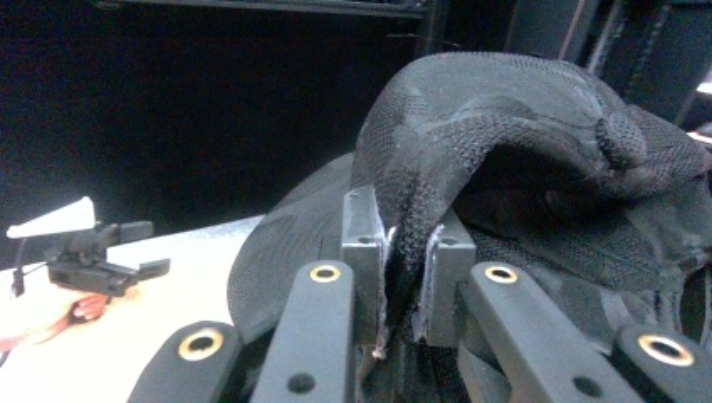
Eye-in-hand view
Of the two, point (615, 225) and point (618, 185), the farther is point (615, 225).
Of the two, point (162, 329) and point (68, 155), the farther is point (68, 155).
Of the two, point (336, 281) and point (355, 66), the farther is point (355, 66).
The depth of point (610, 170) is 13 centimetres.
